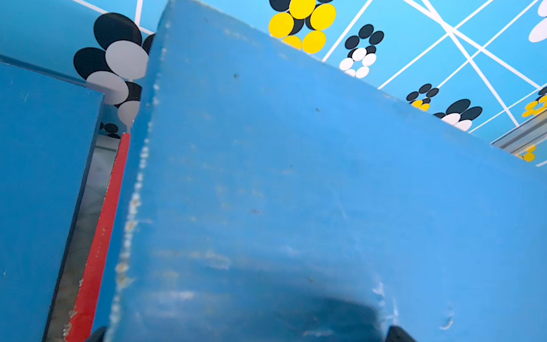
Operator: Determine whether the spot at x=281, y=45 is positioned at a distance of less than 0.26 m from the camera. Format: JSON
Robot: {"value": true}
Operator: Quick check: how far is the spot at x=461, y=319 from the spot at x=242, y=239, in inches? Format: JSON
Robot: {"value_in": 4.1}
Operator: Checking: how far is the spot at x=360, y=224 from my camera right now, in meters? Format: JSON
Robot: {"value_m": 0.108}
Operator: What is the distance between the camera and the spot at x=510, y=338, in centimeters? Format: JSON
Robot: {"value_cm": 14.6}
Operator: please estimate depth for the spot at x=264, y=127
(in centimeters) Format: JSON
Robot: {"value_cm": 9.3}
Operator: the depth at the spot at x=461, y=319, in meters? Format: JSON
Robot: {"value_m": 0.129}
